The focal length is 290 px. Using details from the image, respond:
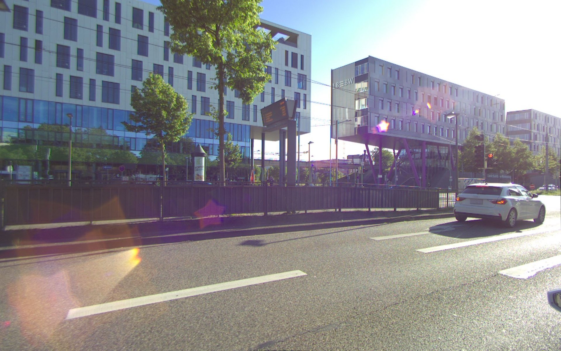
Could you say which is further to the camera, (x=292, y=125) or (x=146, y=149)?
(x=146, y=149)

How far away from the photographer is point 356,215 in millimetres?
9982

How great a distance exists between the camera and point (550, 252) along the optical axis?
19.7 feet

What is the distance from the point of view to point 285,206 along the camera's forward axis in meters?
8.75

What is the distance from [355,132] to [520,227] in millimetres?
57473

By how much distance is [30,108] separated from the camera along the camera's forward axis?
112 ft

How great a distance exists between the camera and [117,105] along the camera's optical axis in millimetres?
38405

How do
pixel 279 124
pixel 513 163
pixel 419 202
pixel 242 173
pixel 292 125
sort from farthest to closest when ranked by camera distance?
1. pixel 513 163
2. pixel 242 173
3. pixel 419 202
4. pixel 279 124
5. pixel 292 125

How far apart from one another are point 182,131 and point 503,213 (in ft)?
54.8

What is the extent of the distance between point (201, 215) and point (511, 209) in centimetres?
1001

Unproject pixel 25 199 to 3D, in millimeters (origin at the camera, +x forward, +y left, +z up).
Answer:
(5712, 5107, -422)

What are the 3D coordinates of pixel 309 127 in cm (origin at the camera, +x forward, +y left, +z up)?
(5440, -513, 911)

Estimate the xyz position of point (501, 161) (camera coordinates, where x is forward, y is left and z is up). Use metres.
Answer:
(66.87, -50.97, 3.50)

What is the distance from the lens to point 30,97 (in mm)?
33912

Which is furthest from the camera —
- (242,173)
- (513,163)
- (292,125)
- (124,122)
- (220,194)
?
(513,163)

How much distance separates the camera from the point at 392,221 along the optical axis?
380 inches

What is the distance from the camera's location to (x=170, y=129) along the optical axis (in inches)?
719

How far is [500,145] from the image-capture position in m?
67.9

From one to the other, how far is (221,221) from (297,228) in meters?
2.11

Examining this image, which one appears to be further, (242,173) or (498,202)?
(242,173)

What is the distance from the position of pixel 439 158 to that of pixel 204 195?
85.3 metres

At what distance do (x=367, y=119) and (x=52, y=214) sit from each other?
6219 centimetres

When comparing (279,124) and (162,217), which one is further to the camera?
(279,124)
